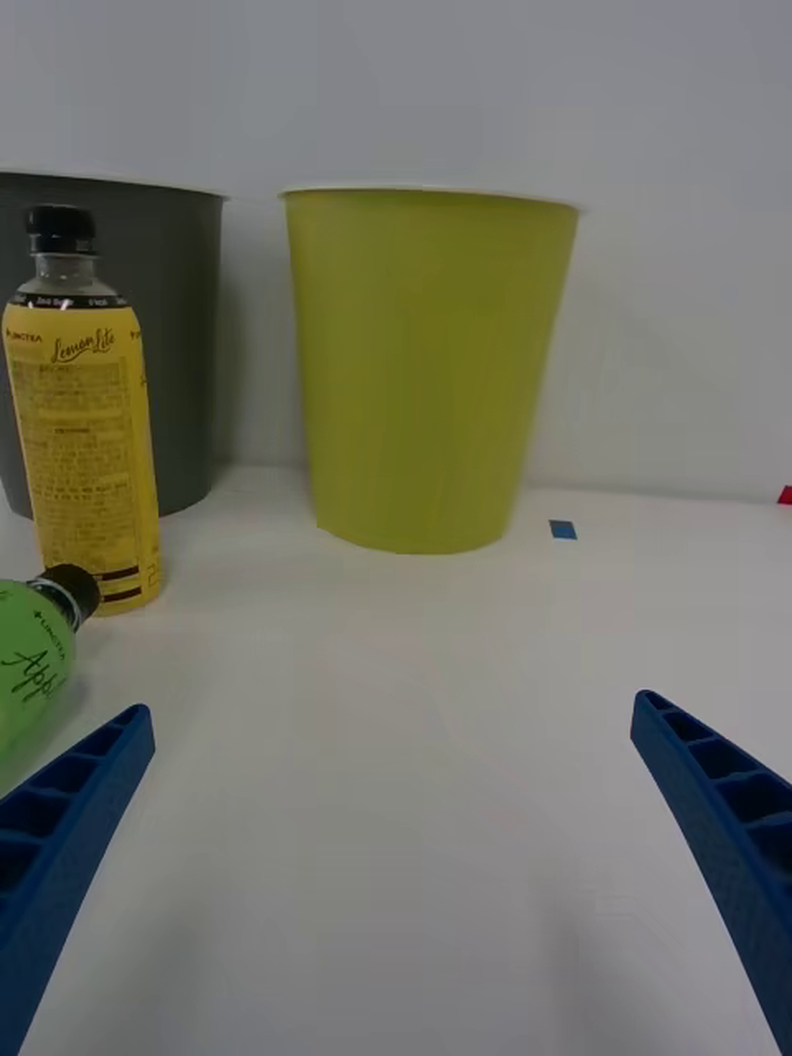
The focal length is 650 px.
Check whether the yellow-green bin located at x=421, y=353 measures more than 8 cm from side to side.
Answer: yes
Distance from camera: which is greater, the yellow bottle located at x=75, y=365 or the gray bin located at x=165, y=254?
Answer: the gray bin
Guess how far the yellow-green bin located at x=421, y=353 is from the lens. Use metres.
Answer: 0.39 m
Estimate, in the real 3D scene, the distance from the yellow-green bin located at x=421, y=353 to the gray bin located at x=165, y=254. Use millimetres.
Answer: 181 mm
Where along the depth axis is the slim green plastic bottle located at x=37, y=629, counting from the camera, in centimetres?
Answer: 25 cm
